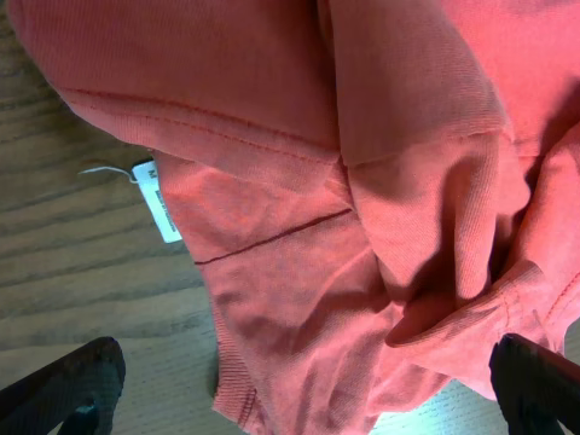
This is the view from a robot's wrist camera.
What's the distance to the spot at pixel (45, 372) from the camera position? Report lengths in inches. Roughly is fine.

3

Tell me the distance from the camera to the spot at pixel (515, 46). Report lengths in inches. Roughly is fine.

5

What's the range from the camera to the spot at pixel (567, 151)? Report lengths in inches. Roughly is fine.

5

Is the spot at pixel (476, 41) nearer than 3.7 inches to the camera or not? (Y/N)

N

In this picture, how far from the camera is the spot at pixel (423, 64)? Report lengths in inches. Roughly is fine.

4

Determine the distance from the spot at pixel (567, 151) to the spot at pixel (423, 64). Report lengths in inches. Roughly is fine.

3

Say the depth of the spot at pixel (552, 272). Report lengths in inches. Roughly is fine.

6

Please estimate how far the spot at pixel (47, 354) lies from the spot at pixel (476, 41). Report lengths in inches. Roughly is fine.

8

